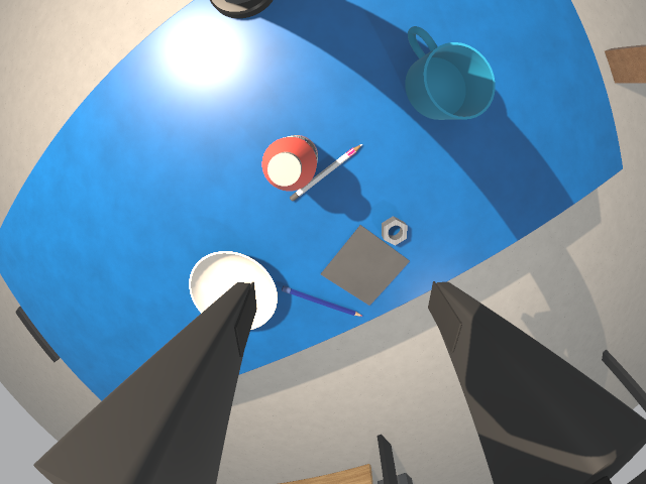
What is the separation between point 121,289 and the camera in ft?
1.513

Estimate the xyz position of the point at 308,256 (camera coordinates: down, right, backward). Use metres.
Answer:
(0.021, -0.021, -0.435)

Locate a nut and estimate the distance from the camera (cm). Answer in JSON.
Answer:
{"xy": [397, 237], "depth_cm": 41.3}

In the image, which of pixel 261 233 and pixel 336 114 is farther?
pixel 261 233

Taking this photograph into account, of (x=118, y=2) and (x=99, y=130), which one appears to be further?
(x=118, y=2)

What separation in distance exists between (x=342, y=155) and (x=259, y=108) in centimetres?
12.3

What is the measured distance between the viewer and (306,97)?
356mm

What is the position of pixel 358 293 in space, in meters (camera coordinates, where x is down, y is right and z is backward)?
(0.078, 0.054, -0.455)

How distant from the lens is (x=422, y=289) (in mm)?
456

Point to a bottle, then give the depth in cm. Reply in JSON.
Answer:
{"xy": [290, 163], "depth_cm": 26.3}

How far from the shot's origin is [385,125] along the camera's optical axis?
369 millimetres

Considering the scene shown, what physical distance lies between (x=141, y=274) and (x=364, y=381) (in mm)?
1412

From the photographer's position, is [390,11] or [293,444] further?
[293,444]

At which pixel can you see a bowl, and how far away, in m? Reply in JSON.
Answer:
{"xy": [225, 274], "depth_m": 0.442}

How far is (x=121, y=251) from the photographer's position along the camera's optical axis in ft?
1.424

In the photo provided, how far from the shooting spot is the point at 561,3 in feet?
0.906

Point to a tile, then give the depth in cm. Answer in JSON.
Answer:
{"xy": [364, 265], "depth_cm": 43.8}

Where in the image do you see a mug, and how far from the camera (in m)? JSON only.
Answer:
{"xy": [448, 80], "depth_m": 0.340}

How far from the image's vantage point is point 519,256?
127.6 centimetres

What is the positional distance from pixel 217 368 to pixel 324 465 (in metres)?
2.501

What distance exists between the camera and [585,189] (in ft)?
1.280

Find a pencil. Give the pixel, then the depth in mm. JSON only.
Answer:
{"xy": [325, 172], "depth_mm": 385}

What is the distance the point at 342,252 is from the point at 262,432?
186.6 centimetres
